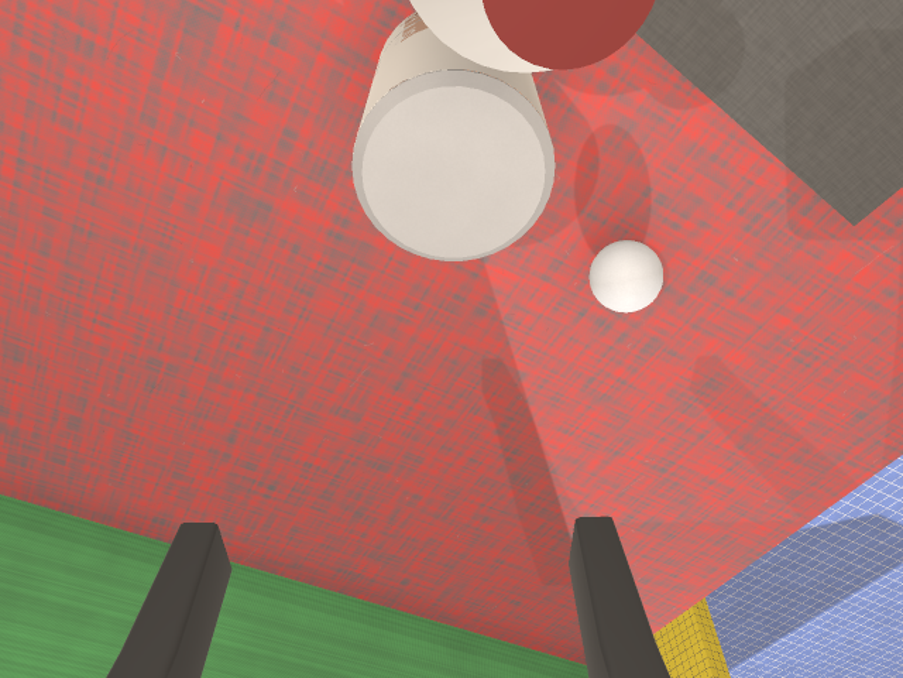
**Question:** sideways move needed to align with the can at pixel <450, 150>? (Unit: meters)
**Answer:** 0.012 meters to the right.

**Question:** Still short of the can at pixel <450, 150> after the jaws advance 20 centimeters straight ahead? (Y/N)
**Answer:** N.

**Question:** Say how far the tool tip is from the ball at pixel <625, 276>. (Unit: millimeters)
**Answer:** 257 millimeters.

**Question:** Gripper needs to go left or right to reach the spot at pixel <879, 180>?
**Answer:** Right.

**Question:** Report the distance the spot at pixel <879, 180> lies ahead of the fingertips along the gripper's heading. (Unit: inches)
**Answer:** 10.0 inches.

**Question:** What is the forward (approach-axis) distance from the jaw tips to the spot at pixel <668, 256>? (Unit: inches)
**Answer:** 10.2 inches.

